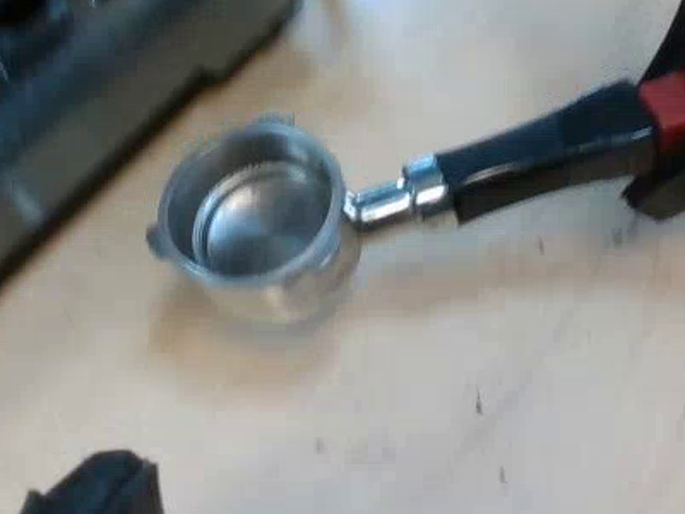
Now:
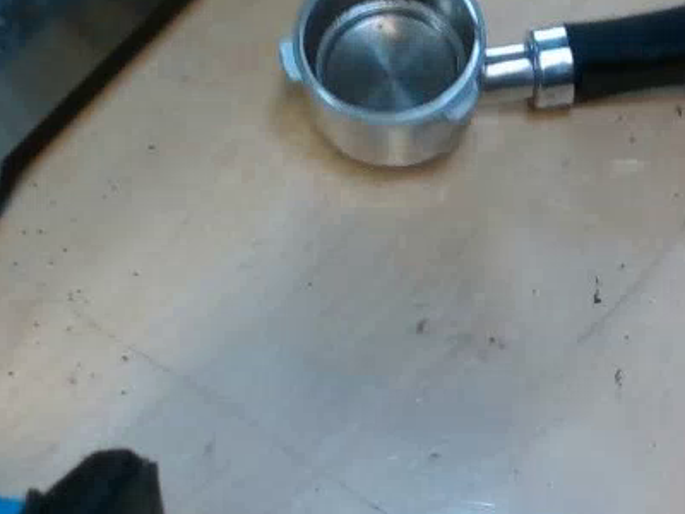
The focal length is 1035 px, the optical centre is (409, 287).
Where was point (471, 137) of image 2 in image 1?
[358, 282]
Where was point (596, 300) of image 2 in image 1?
[478, 410]
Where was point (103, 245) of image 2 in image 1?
[25, 403]
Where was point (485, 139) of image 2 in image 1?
[370, 283]
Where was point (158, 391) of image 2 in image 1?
out of view
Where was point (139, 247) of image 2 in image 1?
[58, 402]
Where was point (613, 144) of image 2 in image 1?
[484, 278]
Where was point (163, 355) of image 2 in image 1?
hidden
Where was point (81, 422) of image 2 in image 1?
out of view
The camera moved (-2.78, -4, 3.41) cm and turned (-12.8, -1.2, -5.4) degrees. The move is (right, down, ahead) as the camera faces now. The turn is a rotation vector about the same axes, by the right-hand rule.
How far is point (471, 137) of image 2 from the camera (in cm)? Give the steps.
Match in image 1: (358, 282)
Lens distortion: small
Corrected for the turn = (358, 282) rotated by (12.8, 1.2, 5.4) degrees = (391, 43)
Shift in y = 43 - 137 = -94 px
Pixels from centre = 43 - 287 = -244 px
Depth = (focal length * move down - pixels from centre * move ahead) / shift = (1035 * (-4) - (-244) * 3.41) / (-94) = (-4140 - (-832.04)) / (-94) = -3307.96 / (-94) = 35.2 cm
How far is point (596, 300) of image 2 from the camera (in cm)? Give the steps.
Match in image 1: (478, 410)
Lens distortion: small
Corrected for the turn = (478, 410) rotated by (12.8, 1.2, 5.4) degrees = (499, 185)
Shift in y = 185 - 300 = -115 px
Pixels from centre = 185 - 287 = -102 px
Depth = (focal length * move down - pixels from centre * move ahead) / shift = (1035 * (-4) - (-102) * 3.41) / (-115) = (-4140 - (-347.82)) / (-115) = -3792.18 / (-115) = 33.0 cm
